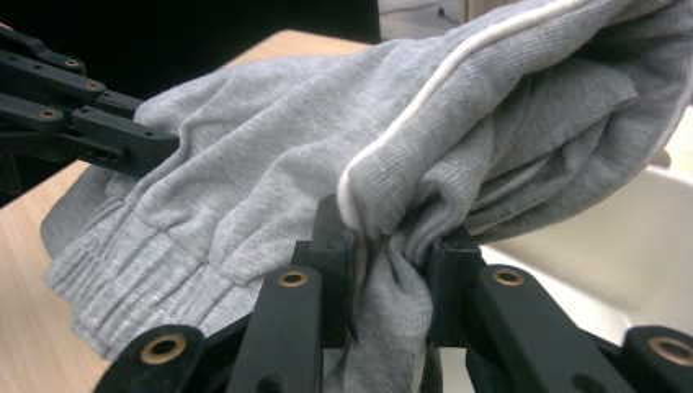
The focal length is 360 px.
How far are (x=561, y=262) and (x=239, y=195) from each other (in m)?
0.21

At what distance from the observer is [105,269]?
12.8 centimetres

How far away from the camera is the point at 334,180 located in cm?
9.5

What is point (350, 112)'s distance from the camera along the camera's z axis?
0.351 feet

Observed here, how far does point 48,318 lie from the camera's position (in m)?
0.31

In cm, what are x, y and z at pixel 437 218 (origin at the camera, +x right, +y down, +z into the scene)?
(1.9, 0.5, 7.6)

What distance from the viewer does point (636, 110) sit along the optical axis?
0.08 metres

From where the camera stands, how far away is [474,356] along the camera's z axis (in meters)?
0.07

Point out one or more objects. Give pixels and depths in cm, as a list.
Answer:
- tub [607, 246]: 20.7 cm
- garment [270, 187]: 10.6 cm

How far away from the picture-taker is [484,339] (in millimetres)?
68

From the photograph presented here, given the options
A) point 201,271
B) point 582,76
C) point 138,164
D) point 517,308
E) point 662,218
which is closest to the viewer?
point 517,308

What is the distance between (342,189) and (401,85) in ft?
0.12

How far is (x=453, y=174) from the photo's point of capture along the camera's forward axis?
0.07 meters

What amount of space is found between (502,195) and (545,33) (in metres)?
0.04

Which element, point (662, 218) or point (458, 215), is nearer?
point (458, 215)

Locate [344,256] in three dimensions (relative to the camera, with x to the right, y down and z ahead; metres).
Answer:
(0.000, 0.012, 0.070)

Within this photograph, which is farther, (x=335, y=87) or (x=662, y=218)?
(x=662, y=218)

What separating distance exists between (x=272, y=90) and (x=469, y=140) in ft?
0.29
